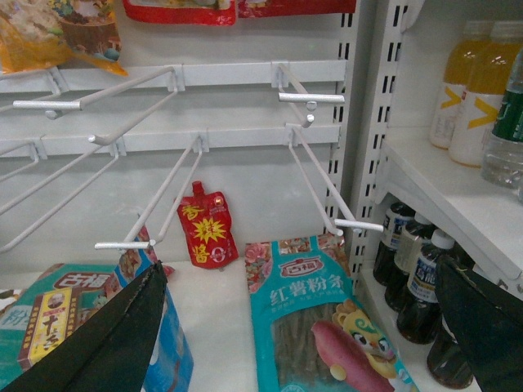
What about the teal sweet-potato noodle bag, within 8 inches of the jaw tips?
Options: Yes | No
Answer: No
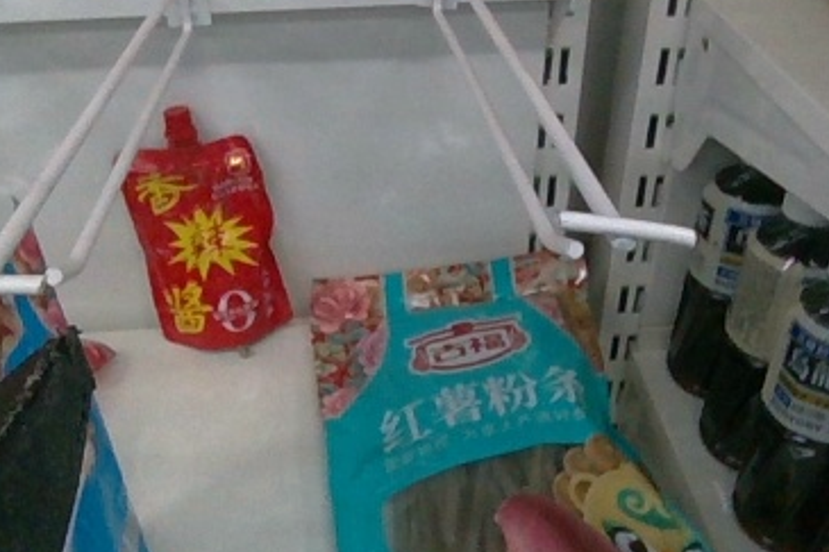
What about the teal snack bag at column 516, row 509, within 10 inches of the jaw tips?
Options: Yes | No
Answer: No
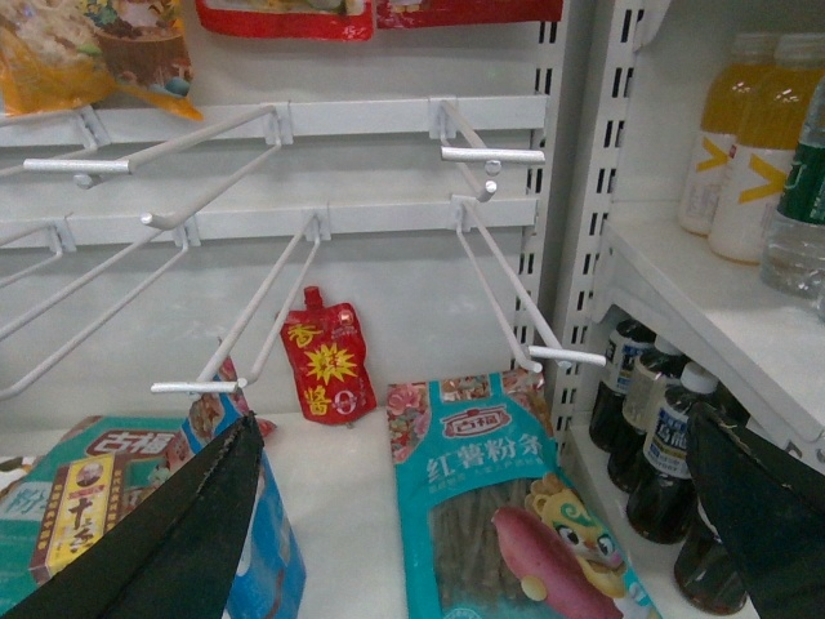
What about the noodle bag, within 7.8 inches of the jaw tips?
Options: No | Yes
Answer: No
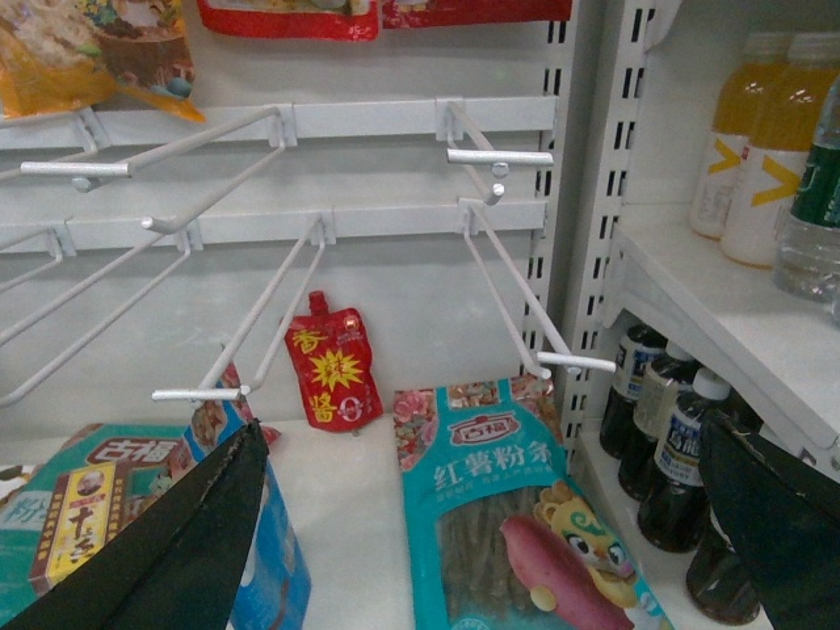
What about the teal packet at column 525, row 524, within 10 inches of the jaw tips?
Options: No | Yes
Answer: No
